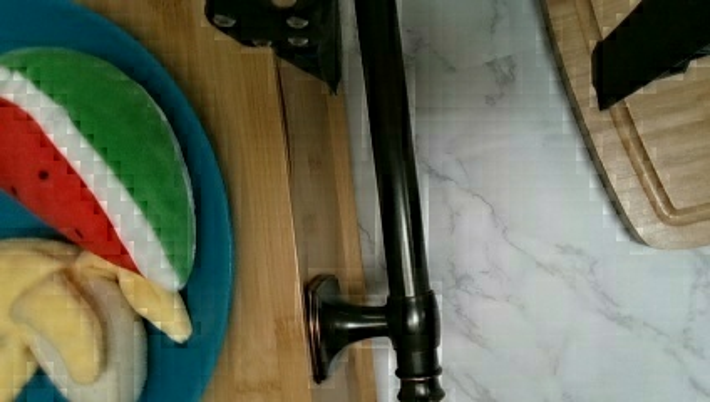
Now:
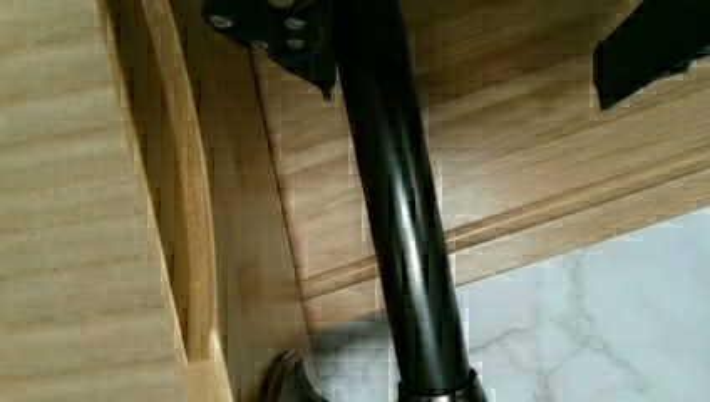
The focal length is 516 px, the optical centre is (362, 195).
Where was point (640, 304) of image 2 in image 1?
out of view
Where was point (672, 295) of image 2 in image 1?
out of view
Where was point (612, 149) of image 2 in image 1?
out of view
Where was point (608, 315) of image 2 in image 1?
out of view
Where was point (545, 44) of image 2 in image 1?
out of view
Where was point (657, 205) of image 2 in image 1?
out of view
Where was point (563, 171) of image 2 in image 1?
out of view
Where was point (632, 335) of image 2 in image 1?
out of view
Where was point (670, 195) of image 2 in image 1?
out of view
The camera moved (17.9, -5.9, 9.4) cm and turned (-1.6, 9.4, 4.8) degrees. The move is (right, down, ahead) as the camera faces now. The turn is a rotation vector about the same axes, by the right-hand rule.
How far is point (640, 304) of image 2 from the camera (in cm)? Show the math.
In image 1: out of view, so can't triangulate
Depth ~ 23.8 cm
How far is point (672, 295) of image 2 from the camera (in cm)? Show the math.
In image 1: out of view, so can't triangulate
Depth ~ 23.7 cm
